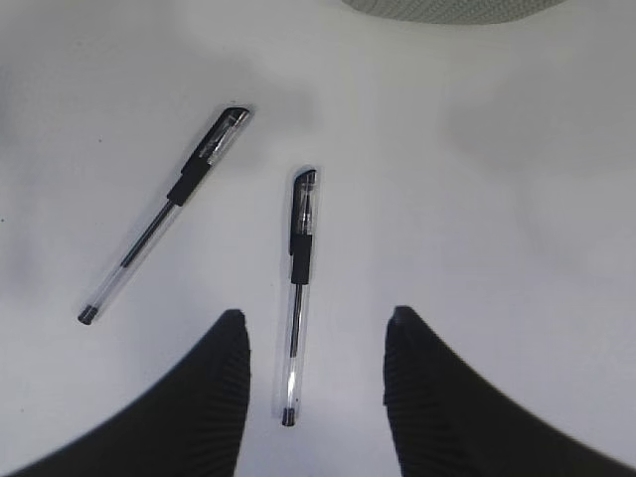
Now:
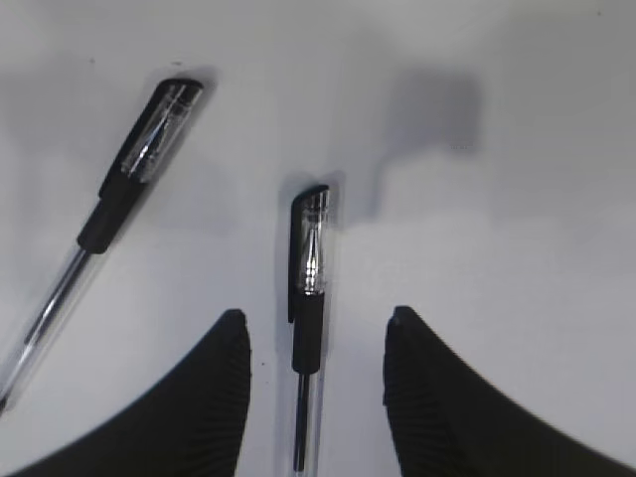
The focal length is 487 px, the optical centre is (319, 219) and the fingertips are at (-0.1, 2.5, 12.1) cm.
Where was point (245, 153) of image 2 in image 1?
[270, 150]
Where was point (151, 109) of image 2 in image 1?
[219, 123]
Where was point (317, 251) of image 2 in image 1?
[309, 209]
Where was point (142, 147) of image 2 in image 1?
[214, 145]
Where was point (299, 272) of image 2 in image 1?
[297, 221]
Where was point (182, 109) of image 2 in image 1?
[237, 125]
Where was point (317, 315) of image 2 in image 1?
[307, 249]
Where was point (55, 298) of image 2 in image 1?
[146, 234]
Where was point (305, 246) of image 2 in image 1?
[301, 206]
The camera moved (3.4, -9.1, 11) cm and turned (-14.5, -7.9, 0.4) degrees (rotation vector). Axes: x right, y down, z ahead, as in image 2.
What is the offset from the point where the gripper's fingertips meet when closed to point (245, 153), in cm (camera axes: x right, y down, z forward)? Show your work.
Same point in image 1: (270, 150)
Lens distortion: small
Corrected for the turn = (270, 150) rotated by (14.5, 7.9, -0.4) degrees = (336, 17)
Disparity in y = 17 - 153 = -136 px
Pixels from centre = 17 - 219 = -202 px
Depth = (focal length * move down - pixels from centre * move ahead) / disparity = (487 * (-9.1) - (-202) * 11) / (-136) = (-4431.7 - (-2222)) / (-136) = -2209.7 / (-136) = 16.2 cm
Right of the camera = (x - centre x) * depth / focal length = (245 - 319) * 16.2 / 487 = -2.5 cm
Down from the camera = (y - centre y) * depth / focal length = (153 - 219) * 16.2 / 487 = -2.2 cm
Offset = (right, down, depth) - fingertips = (-2.5, -2.2, 16.2) - (-0.1, 2.5, 12.1) = (-2.4, -4.7, 4.1) cm
Between the fingers? no
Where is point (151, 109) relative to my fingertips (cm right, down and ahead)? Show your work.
Same point in image 1: (219, 123)
Lens distortion: small
Corrected for the turn = (219, 123) rotated by (14.5, 7.9, -0.4) degrees = (281, -11)
Disparity in x = 281 - 151 = 130 px
Pixels from centre = 281 - 319 = -38 px
Depth = (focal length * move right - pixels from centre * move ahead) / disparity = (487 * 3.4 - (-38) * 11) / 130 = (1655.8 - (-418)) / 130 = 2073.8 / 130 = 16.0 cm
Right of the camera = (x - centre x) * depth / focal length = (151 - 319) * 16.0 / 487 = -5.5 cm
Down from the camera = (y - centre y) * depth / focal length = (109 - 219) * 16.0 / 487 = -3.6 cm
Offset = (right, down, depth) - fingertips = (-5.5, -3.6, 16.0) - (-0.1, 2.5, 12.1) = (-5.4, -6.1, 3.9) cm
Between the fingers? no
